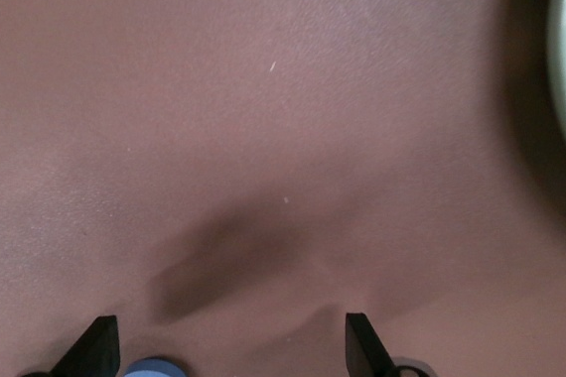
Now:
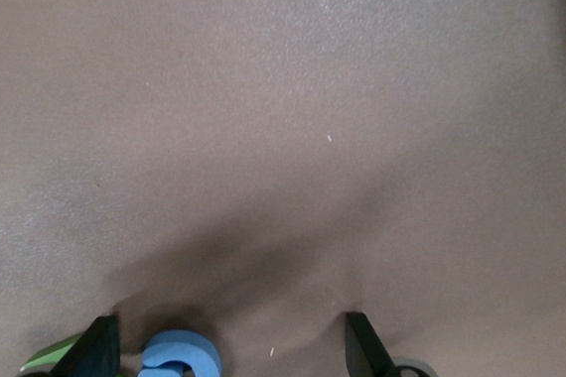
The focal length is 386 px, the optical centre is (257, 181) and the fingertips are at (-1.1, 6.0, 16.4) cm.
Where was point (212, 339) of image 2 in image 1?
[183, 367]
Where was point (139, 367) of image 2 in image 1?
out of view
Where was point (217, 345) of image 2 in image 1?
[188, 372]
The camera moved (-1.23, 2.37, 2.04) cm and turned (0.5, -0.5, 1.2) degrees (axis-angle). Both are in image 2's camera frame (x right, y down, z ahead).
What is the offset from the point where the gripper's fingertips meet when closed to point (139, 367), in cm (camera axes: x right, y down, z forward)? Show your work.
Same point in image 1: out of view, so can't triangulate
Estimated depth ≈ 15.1 cm
Right of the camera = (x − centre x) × depth / focal length = (139 − 257) × 15.1 / 386 = -4.6 cm
Down from the camera = (y − centre y) × depth / focal length = (367 − 181) × 15.1 / 386 = 7.3 cm
Offset = (right, down, depth) − fingertips = (-4.6, 7.3, 15.1) − (-1.1, 6.0, 16.4) = (-3.5, 1.3, -1.3) cm
Between the fingers? maybe
